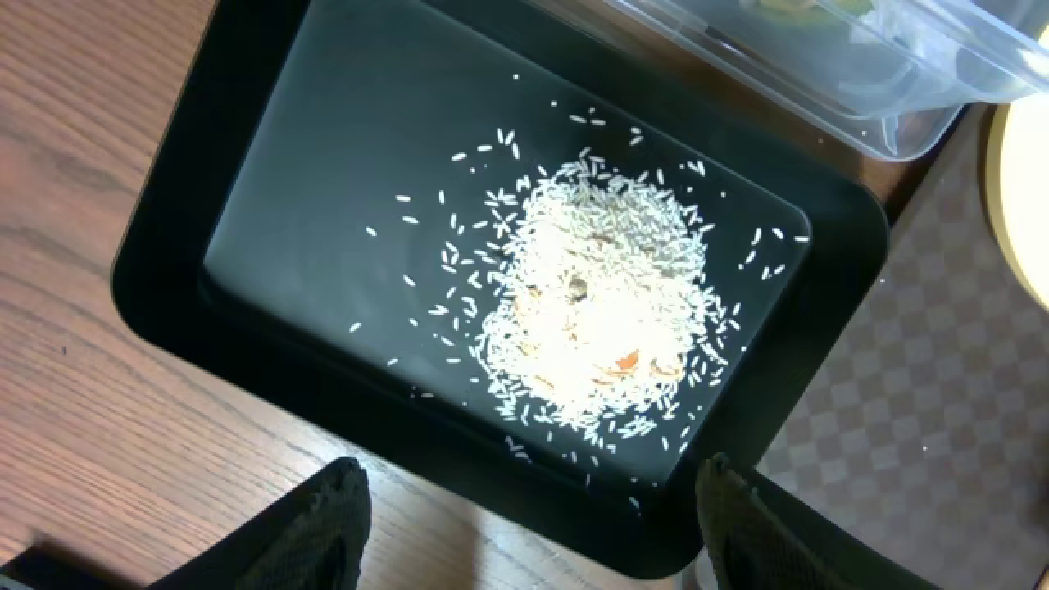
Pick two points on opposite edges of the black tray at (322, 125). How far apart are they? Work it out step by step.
Real size ≈ 27.6 cm
Opposite edges: (183, 96), (796, 398)
Apparent size = √((796 - 183)² + (398 - 96)²) = 683 px
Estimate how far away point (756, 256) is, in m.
0.24
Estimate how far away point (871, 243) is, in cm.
21.2
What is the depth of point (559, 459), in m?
0.26
